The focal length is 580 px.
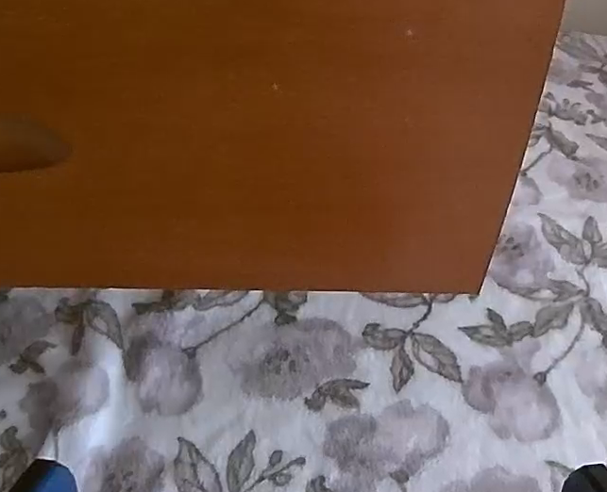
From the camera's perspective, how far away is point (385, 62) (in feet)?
0.484

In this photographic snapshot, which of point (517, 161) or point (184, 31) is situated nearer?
point (184, 31)

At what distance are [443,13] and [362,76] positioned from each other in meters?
0.028

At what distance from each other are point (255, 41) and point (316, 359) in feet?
0.750

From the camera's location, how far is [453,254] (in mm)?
200

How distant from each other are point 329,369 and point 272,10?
0.235 metres

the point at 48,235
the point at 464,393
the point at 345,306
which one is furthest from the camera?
the point at 345,306

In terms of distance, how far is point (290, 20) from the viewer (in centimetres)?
13.9

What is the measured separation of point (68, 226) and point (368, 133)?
0.356 ft

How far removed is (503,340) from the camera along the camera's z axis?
1.129ft

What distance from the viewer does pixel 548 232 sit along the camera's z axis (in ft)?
1.340

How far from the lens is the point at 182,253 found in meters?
0.203

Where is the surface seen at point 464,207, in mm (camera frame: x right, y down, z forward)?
(52, -13, 184)

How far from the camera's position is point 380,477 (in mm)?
286

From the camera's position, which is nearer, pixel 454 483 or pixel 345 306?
pixel 454 483

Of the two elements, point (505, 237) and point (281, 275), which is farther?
point (505, 237)

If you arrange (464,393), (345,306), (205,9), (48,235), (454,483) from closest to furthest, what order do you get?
1. (205,9)
2. (48,235)
3. (454,483)
4. (464,393)
5. (345,306)

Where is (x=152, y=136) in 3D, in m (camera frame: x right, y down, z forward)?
(-0.045, -0.033, 0.166)

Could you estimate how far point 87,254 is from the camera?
20.5cm

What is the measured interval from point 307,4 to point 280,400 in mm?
235

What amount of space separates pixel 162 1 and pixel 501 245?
12.75 inches

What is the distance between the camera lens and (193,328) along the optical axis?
0.352m

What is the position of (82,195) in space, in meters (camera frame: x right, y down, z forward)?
(-0.074, -0.018, 0.184)
